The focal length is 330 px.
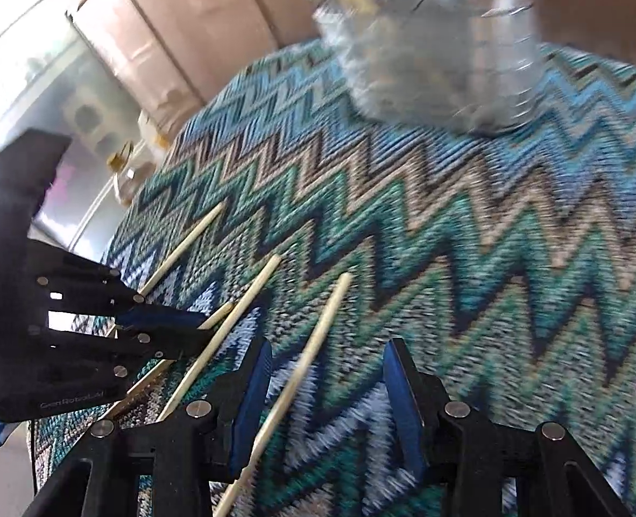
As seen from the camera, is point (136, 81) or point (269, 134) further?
point (136, 81)

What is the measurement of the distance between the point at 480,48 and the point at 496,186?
0.080 meters

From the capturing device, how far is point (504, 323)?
134 mm

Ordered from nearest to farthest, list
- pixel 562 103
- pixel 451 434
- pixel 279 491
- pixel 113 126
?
pixel 451 434 < pixel 279 491 < pixel 562 103 < pixel 113 126

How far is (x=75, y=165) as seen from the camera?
1.614m

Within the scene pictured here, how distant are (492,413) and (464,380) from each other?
2.0 cm

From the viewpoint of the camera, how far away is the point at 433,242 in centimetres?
16.8

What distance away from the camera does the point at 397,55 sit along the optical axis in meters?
0.167

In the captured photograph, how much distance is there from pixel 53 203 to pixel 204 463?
225.6 centimetres

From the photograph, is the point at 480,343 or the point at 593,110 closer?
the point at 480,343

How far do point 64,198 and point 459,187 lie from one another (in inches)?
88.53

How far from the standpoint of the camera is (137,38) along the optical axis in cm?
47.5

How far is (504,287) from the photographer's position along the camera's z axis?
0.142m

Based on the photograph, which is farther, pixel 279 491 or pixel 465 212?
pixel 465 212

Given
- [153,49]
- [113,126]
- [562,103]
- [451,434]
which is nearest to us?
[451,434]

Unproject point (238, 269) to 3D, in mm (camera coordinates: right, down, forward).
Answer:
(-51, 7, 208)

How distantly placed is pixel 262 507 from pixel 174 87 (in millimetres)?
724

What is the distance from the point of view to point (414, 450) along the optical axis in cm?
6.8

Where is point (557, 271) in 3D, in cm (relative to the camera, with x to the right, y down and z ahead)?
(11.8, 0.6, 13.4)

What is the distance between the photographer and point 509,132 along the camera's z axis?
183 mm

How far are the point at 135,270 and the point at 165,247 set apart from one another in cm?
3.7

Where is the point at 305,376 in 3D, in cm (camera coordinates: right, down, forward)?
(-0.6, 5.9, 15.7)

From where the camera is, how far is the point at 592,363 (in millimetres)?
106
